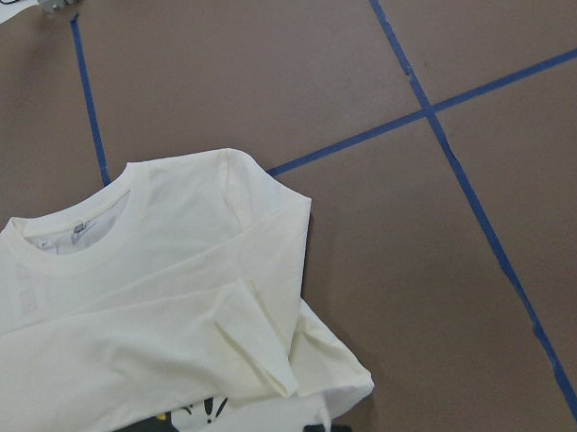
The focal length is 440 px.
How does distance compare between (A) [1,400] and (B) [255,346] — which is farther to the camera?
(A) [1,400]

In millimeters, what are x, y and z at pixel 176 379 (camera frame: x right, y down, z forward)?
(-111, 162, 433)

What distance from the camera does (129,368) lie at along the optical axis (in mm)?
442

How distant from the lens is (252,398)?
417 millimetres

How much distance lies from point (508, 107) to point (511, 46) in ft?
0.255

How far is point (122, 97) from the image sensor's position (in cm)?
58.5

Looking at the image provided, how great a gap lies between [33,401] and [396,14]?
23.58 inches

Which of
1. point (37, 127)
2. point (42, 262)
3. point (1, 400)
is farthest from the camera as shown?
point (37, 127)

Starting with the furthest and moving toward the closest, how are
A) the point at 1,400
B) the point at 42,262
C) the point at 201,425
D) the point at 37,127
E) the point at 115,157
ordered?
the point at 37,127
the point at 115,157
the point at 42,262
the point at 1,400
the point at 201,425

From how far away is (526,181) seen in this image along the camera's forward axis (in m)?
0.452

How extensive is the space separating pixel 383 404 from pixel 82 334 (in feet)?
1.042

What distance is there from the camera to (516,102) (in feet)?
1.566

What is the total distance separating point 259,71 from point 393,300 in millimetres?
326

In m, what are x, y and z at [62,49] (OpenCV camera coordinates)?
(-0.326, -0.241, 0.630)

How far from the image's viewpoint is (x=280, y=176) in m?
0.508

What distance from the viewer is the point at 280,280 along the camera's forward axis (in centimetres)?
45.5

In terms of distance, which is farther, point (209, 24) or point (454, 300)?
point (209, 24)

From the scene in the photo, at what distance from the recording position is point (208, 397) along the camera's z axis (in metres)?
0.427

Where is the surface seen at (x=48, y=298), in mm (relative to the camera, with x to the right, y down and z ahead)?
(-272, 94, 496)

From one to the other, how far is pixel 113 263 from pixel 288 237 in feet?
0.662

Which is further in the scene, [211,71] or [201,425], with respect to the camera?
[211,71]

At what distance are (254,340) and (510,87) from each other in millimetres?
389

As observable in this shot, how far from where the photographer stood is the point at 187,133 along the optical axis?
1.804 ft
